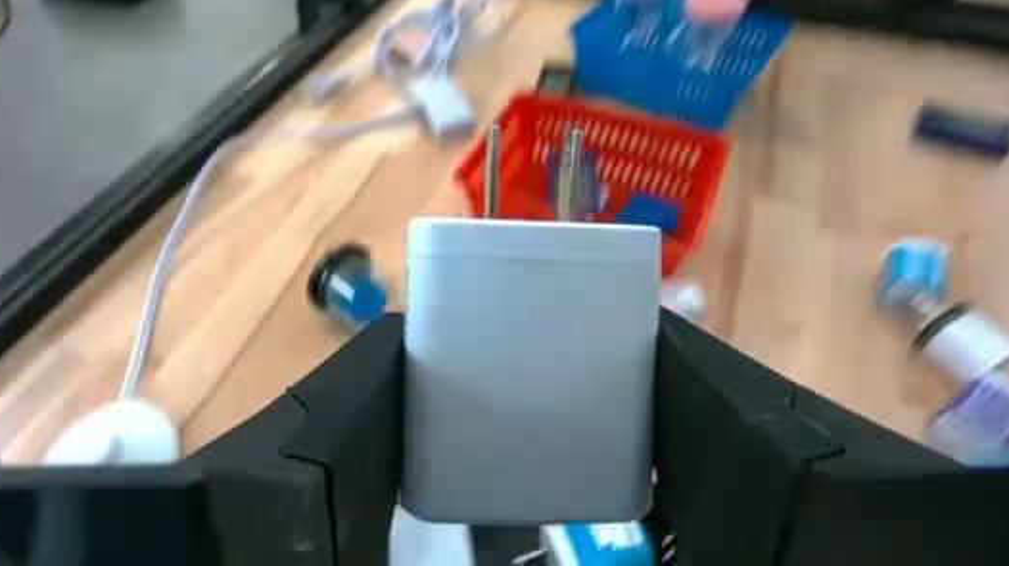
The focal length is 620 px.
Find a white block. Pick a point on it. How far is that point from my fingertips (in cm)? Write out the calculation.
Where the fingertips would meet: pixel (525, 335), depth ≈ 11.0 cm
White block: pixel (532, 363), depth ≈ 9.0 cm
Ahead = object depth - fingertip depth = 9.0 - 11.0 = -2.0 cm
Right of the fingertips ≈ -0.1 cm
Down from the fingertips ≈ 0.1 cm
Straight-line distance = √(ahead² + right² + down²) = √((-2.0)² + (-0.1)² + 0.1²) = 2.0 cm
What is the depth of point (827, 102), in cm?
52.6
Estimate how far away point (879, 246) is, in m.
0.410
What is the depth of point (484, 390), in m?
0.090
